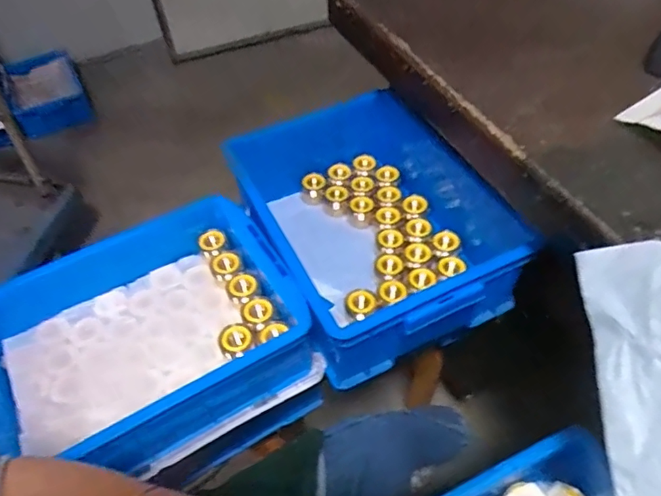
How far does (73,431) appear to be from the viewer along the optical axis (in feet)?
1.635

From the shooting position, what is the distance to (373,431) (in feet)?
1.875

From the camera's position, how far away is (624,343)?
385mm

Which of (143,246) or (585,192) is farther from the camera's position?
(143,246)

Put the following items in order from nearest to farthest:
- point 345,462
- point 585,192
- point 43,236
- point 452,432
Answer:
1. point 585,192
2. point 345,462
3. point 452,432
4. point 43,236

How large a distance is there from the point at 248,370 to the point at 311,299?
97mm

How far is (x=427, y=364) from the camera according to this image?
878 mm

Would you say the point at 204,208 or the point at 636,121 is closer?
the point at 636,121

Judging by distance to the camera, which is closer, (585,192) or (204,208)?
(585,192)

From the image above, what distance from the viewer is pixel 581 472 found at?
0.533 meters

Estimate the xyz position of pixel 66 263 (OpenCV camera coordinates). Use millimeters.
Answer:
(-304, 19, 568)

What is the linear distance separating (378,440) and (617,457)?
0.872ft

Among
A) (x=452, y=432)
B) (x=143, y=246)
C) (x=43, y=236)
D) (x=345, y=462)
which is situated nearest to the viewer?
(x=345, y=462)

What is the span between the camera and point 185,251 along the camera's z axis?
0.640 metres

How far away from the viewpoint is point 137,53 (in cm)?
190.6

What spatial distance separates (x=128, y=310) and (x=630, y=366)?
520 millimetres

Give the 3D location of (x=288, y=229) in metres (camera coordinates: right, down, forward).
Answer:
(-0.064, -0.027, 0.767)

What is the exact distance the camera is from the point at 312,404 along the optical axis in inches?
25.68

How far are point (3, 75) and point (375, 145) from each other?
5.401 ft

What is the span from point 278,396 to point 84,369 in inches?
8.62

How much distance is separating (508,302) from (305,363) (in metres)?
0.257

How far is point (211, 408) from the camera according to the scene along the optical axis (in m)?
0.548

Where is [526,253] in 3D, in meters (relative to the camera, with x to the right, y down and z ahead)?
(0.204, 0.006, 0.528)
